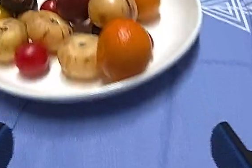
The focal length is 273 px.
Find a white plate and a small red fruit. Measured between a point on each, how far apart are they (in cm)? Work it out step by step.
White plate: at (173, 28), depth ≈ 28.3 cm
Small red fruit: at (31, 60), depth ≈ 24.2 cm
Difference in the image plane ≈ 14.2 cm
Depth difference = 28.3 - 24.2 = 4.1 cm
Straight-line distance = √(difference in the image plane² + depth difference²) = √(14.2² + 4.1²) = 14.8 cm
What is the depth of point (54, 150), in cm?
20.2
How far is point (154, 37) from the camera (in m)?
0.283
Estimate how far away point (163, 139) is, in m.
0.200
